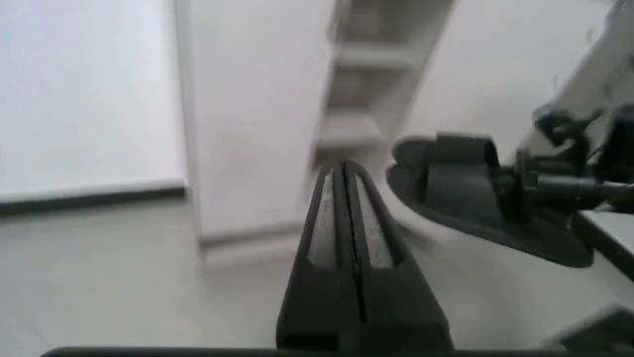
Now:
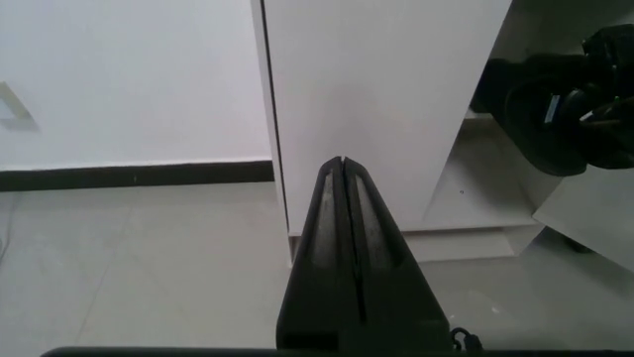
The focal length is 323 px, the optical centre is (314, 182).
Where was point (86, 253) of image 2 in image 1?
out of view
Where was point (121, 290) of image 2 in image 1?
[45, 325]
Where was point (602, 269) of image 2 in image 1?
[407, 234]
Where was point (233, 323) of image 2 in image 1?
[162, 326]
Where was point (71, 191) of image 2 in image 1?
out of view
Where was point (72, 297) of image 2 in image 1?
out of view
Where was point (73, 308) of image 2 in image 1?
out of view
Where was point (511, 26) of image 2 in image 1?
[335, 90]
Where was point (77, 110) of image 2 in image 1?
out of view
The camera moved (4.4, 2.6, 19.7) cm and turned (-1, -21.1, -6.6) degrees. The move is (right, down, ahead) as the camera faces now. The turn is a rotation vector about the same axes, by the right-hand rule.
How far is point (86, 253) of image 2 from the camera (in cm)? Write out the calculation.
Same point in image 1: out of view, so can't triangulate
Estimated depth ≈ 55.3 cm
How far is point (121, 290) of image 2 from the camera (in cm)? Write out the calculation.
Same point in image 1: (45, 325)
Lens distortion: small
With the camera's turn undone = (45, 325) rotated by (1, 21.1, 6.6) degrees = (195, 272)
Parallax in x = 195 − 121 = 74 px
Pixels from centre = 195 − 314 = -119 px
Depth = (focal length × move right − pixels from centre × move ahead) ÷ parallax = (323 × 4.4 − (-119) × 19.7) ÷ 74 = (1421.2 − (-2344.3)) ÷ 74 = 3765.5 ÷ 74 = 50.9 cm
